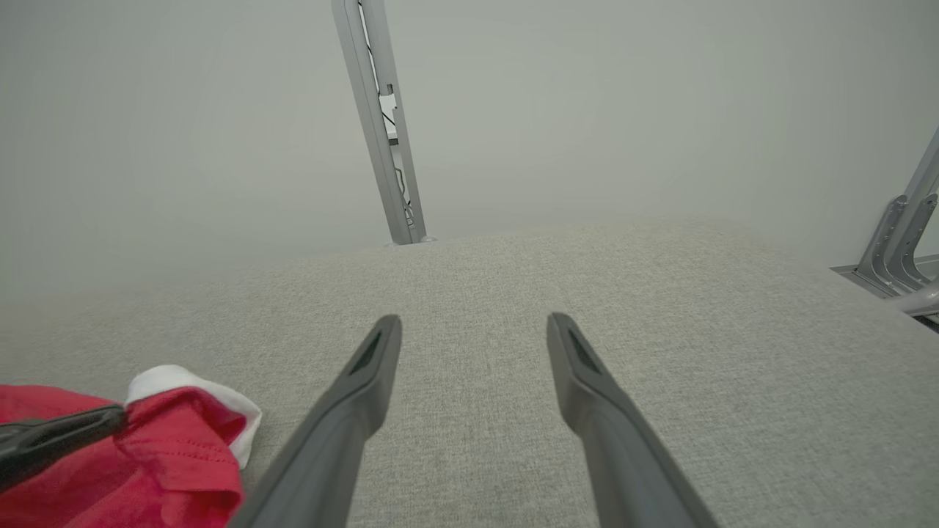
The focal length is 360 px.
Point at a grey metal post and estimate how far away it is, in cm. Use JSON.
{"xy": [381, 125], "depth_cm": 59.0}
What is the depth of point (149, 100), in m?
0.541
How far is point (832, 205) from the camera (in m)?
0.691
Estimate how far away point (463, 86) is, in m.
0.567
